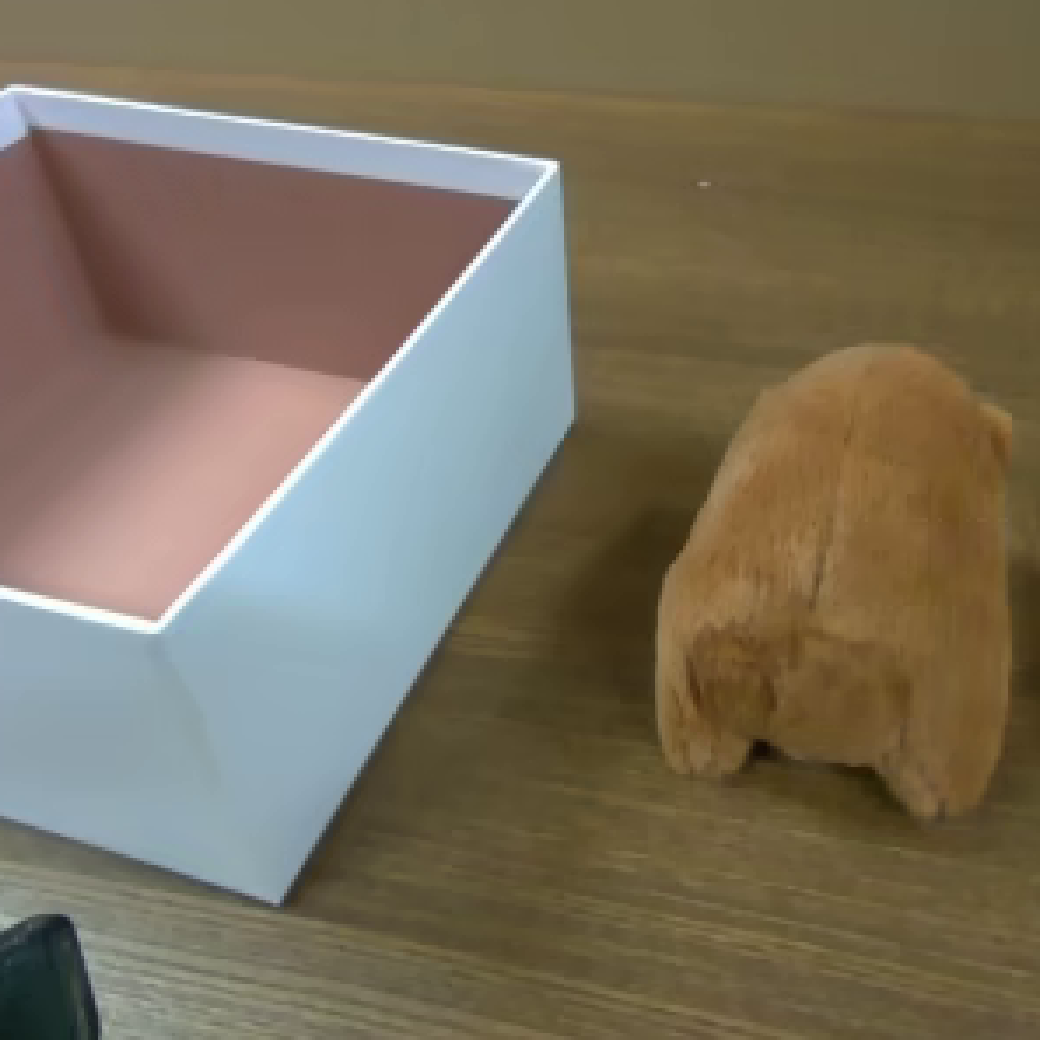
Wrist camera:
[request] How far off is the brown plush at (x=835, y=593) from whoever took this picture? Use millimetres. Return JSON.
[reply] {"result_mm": 230}
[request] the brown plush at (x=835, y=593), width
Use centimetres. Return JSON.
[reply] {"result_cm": 7.5}
